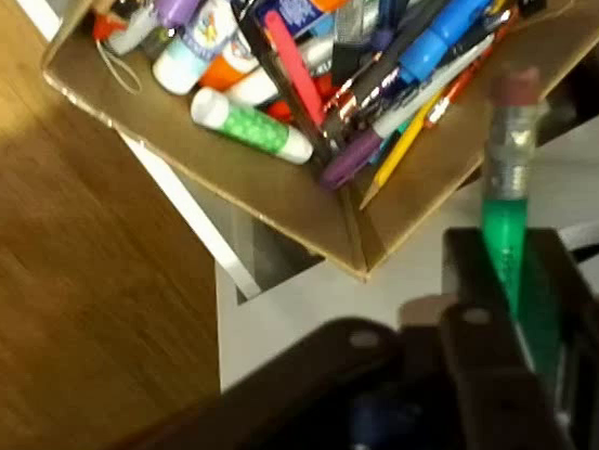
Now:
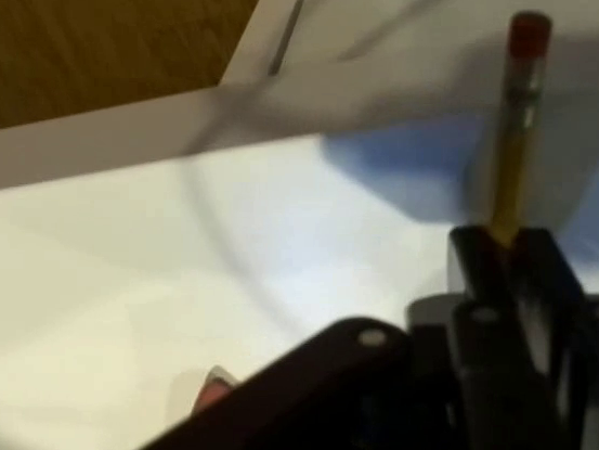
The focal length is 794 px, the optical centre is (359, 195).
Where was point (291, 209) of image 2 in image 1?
out of view
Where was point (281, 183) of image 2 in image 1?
out of view
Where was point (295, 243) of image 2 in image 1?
out of view
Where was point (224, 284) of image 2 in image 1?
out of view
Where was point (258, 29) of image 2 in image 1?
out of view
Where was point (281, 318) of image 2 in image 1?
out of view
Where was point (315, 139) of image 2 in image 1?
out of view
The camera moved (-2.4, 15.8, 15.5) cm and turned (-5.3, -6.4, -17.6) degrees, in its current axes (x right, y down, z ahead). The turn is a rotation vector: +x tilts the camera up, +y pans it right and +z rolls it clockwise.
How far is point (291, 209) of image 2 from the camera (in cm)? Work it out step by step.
Match in image 1: out of view, so can't triangulate
Estimated depth ≈ 18.0 cm
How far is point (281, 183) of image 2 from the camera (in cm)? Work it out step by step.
Match in image 1: out of view, so can't triangulate
Estimated depth ≈ 17.6 cm
